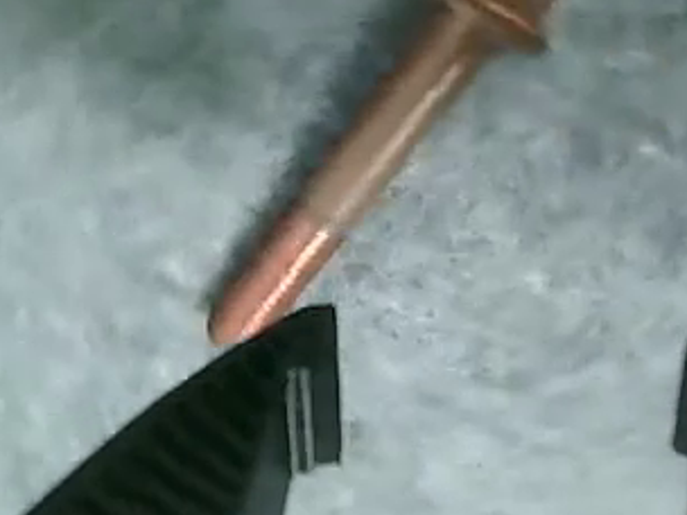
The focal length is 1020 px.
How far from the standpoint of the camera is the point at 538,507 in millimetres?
193

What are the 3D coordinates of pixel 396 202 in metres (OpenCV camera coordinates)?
(0.008, -0.009, 0.157)

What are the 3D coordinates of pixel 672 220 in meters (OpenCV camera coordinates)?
(0.053, -0.006, 0.162)

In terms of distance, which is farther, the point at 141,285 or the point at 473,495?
the point at 473,495

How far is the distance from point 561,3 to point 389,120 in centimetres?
3.0

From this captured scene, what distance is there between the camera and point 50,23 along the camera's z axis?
0.140 metres

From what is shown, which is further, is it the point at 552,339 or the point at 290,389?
the point at 552,339

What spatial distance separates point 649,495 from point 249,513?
114 mm

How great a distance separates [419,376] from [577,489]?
0.041m

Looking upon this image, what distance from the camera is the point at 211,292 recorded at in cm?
16.4

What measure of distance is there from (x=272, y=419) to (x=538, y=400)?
7.8 cm

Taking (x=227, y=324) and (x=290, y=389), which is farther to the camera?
(x=227, y=324)

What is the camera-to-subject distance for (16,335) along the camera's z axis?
16.6 cm

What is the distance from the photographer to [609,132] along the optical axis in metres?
0.153

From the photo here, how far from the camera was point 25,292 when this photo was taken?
0.162 meters

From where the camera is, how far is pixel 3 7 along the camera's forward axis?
0.454ft

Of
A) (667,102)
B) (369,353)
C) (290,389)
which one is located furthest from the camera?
(369,353)

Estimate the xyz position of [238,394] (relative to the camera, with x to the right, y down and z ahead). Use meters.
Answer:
(-0.012, 0.015, 0.117)

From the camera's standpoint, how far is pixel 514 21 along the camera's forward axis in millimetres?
135

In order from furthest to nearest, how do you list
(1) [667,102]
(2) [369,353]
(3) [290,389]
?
(2) [369,353] → (1) [667,102] → (3) [290,389]

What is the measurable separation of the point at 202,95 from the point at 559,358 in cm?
7.6

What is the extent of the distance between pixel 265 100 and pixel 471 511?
0.090m

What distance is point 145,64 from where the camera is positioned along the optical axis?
5.65 inches
